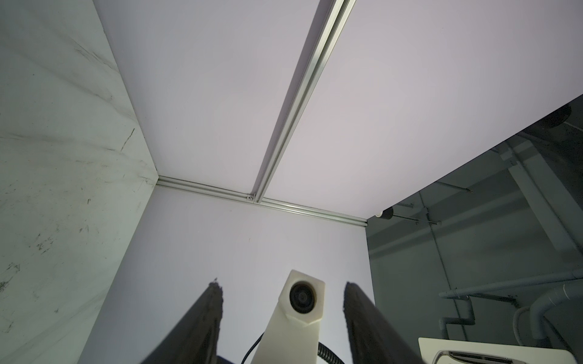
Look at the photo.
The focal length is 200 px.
### How far off is the point at x=142, y=94 from whoever took this picture? Use a full sentence.
The point at x=142, y=94 lies at roughly 502 mm from the camera.

### distance the point at x=408, y=90 and the point at x=49, y=43
Use a full sentence.
The 3D distance between the point at x=408, y=90 and the point at x=49, y=43 comes to 609 mm.

### What is the distance between the camera and the point at x=408, y=90? Use a full sentence.
From where the picture was taken, the point at x=408, y=90 is about 441 mm away.

### Please give distance of the point at x=282, y=61 from the point at x=428, y=67. Use a full sentence.
A string stretched from the point at x=282, y=61 to the point at x=428, y=67 would measure 286 mm.

